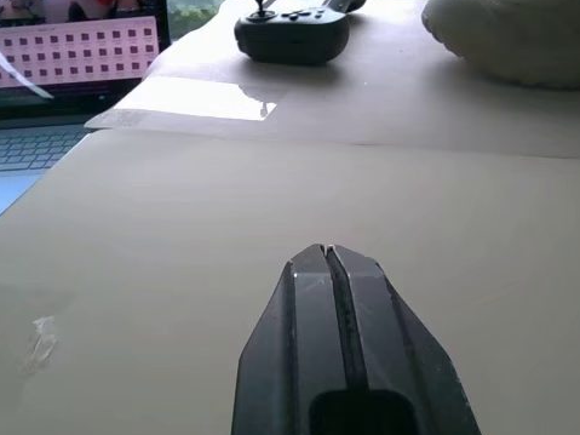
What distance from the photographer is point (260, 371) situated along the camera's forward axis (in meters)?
0.06

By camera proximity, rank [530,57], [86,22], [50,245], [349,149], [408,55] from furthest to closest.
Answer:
[86,22] > [408,55] > [530,57] > [349,149] > [50,245]

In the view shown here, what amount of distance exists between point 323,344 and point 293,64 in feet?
1.14

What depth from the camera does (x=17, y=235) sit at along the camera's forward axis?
22.3 centimetres

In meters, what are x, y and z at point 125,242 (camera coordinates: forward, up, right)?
(0.215, -0.012, -0.075)

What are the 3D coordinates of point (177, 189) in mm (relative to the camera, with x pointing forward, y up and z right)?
(253, 14, -60)

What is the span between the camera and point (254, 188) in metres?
0.25

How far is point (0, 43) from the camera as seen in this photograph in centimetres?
59.9

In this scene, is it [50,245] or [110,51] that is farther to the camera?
[110,51]

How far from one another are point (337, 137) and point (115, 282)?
0.483 feet

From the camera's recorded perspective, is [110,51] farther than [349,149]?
Yes

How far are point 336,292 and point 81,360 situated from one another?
11.3 cm

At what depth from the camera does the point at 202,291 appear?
0.607 feet

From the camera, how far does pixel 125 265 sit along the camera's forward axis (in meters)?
0.20

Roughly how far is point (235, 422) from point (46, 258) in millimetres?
181

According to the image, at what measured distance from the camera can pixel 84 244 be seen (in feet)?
0.71

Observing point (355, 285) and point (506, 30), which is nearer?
point (355, 285)

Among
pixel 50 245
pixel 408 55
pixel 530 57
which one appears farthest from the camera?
pixel 408 55

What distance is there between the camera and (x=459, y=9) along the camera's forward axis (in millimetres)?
339

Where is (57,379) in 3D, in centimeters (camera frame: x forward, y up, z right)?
(14.7, -5.2, -7.4)

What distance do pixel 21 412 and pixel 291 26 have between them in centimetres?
30.4

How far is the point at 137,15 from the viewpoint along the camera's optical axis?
1.962 ft

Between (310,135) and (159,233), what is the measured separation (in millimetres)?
110
